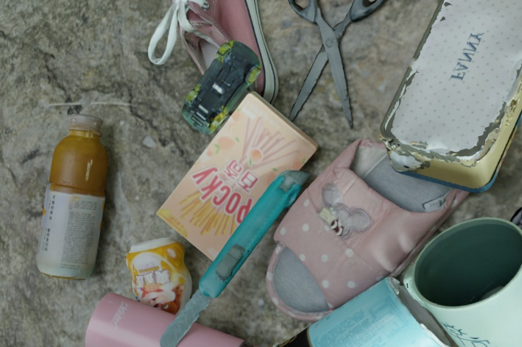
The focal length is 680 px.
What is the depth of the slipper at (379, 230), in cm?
58.7
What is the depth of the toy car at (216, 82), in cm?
63.6
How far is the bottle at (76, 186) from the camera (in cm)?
78.6
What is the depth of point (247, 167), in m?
0.654
